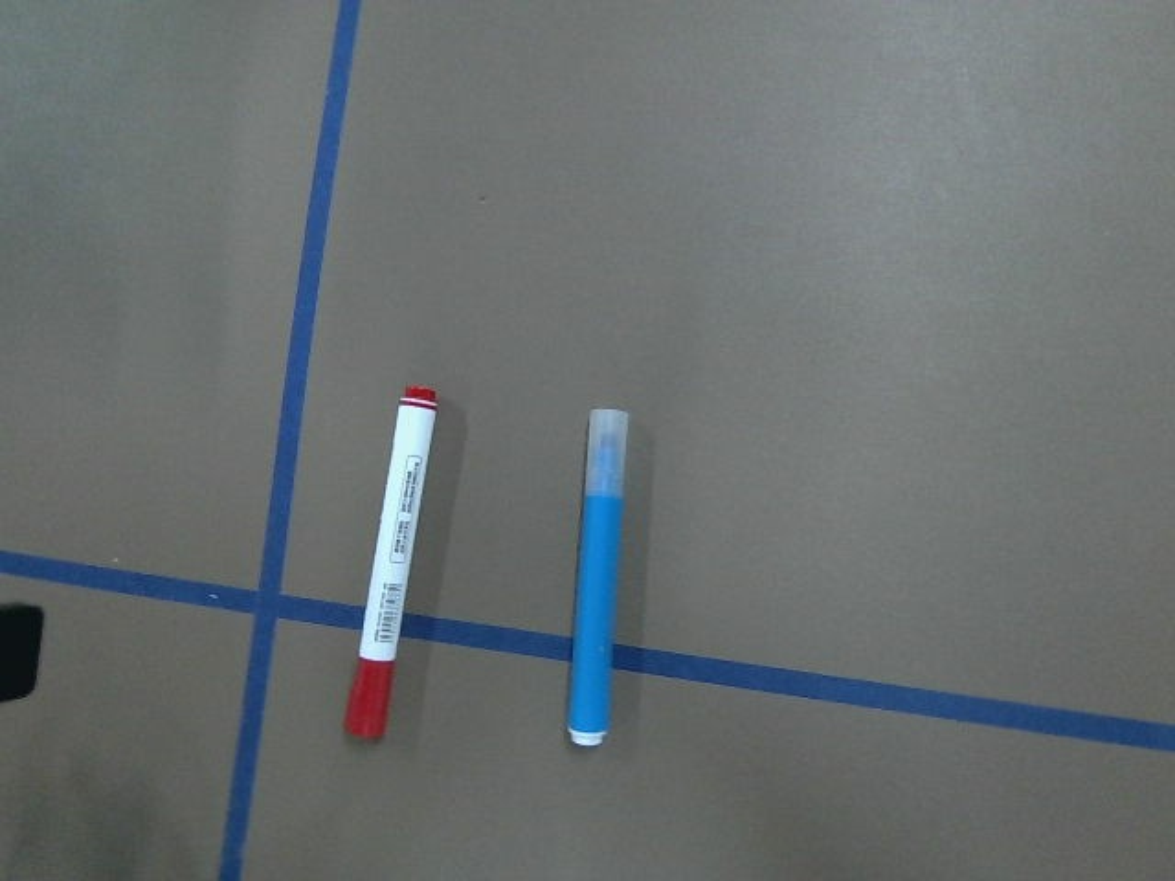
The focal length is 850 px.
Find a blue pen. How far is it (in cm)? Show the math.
Location: (590, 702)
Edge pixels: (586, 744), (608, 409)
Size in the image = sqrt((608 - 586)**2 + (744 - 409)**2) = 336 px
Actual size ~ 13.3 cm
Depth = focal length * actual size / size in the image = 850 * 13.3 / 336 = 33.6 cm
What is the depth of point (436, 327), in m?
0.369
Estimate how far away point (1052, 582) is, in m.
0.326
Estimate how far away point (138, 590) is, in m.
0.375
